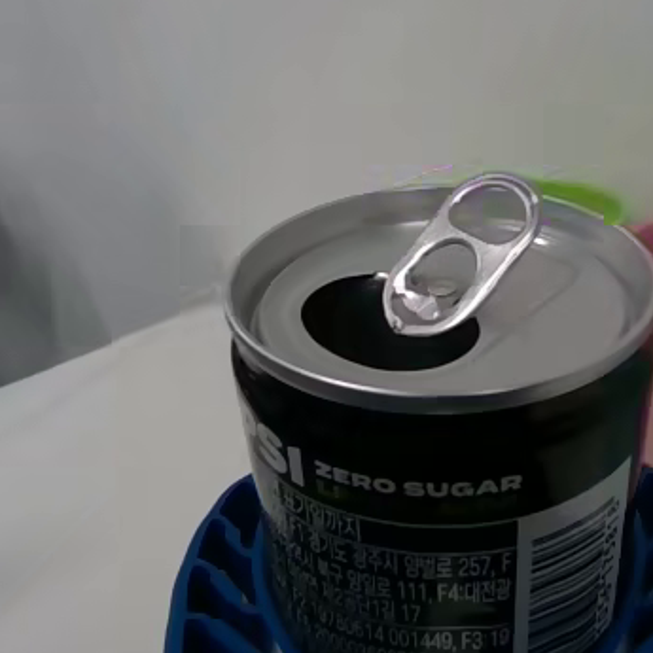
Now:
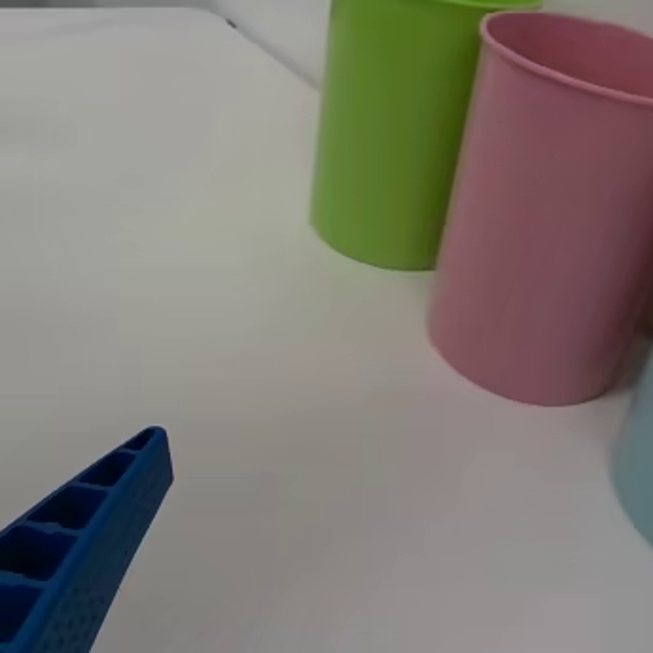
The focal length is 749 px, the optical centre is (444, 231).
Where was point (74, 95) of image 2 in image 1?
[85, 492]
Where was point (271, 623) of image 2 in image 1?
out of view
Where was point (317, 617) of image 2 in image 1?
out of view
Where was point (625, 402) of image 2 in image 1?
out of view
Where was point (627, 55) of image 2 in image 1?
out of view
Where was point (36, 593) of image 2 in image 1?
on the gripper
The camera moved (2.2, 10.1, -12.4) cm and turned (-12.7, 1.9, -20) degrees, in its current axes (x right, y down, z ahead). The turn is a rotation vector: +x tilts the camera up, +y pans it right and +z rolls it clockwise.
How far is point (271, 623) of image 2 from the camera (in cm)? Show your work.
In image 1: out of view, so can't triangulate
Depth by eye ~ 33.4 cm
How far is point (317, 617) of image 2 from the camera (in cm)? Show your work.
In image 1: out of view, so can't triangulate
Depth by eye ~ 34.1 cm
